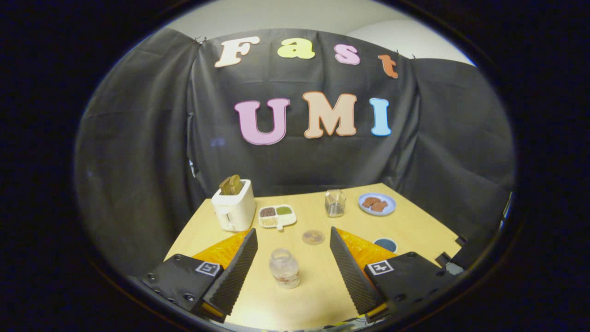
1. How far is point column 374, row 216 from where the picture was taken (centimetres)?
I'd estimate 59.8 cm.
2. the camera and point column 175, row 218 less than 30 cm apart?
nope
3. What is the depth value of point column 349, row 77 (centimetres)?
Estimated at 75.1 cm.
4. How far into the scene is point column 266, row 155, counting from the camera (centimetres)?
Point column 266, row 155 sits about 86.4 cm away.
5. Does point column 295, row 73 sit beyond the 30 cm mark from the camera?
yep
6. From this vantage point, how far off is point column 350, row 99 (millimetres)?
Roughly 810 mm.
